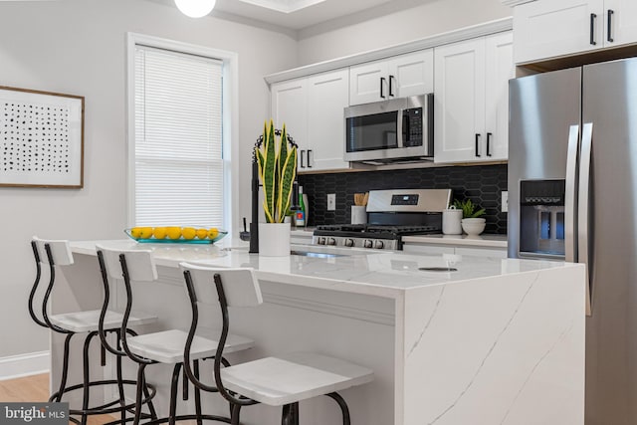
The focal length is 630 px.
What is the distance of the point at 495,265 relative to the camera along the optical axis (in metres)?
2.11

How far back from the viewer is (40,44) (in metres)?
4.18

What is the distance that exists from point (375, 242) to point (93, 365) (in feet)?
6.09

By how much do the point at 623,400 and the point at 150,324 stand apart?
2.25 metres

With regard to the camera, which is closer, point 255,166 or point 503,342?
point 503,342

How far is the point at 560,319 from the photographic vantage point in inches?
81.3

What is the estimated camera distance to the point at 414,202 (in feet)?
15.5

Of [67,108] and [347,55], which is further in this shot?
[347,55]

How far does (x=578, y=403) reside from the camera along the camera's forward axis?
2174 mm

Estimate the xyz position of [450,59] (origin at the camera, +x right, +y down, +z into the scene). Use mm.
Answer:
(866, -1007, 4164)

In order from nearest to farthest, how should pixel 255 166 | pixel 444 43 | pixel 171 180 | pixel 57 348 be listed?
1. pixel 255 166
2. pixel 57 348
3. pixel 444 43
4. pixel 171 180

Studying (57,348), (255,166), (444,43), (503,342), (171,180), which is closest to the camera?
(503,342)

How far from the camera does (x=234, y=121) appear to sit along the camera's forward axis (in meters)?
5.21

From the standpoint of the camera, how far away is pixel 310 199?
18.6ft

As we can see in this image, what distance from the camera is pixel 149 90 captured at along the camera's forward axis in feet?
15.7

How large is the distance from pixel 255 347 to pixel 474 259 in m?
0.92

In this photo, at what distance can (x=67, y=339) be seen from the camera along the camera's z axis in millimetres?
2854

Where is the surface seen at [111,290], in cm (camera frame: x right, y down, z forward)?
(-113, 43, 348)

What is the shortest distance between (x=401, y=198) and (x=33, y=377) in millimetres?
2834

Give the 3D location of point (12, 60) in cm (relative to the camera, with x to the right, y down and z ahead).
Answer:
(-197, -98, 408)

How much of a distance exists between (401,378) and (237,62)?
415 cm

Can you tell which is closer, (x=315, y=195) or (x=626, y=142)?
(x=626, y=142)

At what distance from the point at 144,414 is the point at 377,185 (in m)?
2.76
